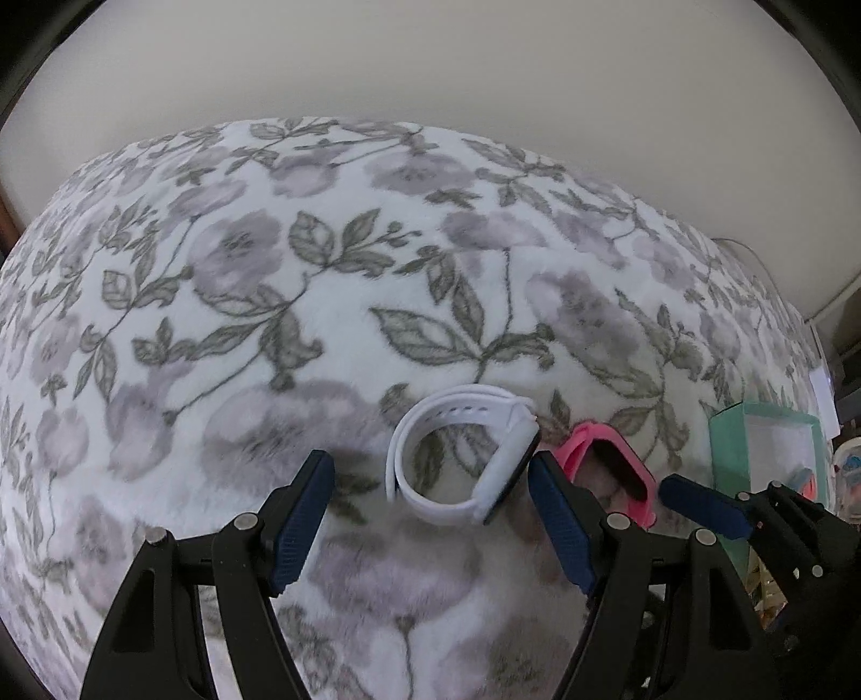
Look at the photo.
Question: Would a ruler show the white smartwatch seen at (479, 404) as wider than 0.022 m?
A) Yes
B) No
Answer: A

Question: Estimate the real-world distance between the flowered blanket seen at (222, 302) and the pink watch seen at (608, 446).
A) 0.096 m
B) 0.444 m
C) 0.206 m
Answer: C

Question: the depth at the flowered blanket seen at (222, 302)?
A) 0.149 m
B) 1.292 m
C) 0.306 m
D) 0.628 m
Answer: A

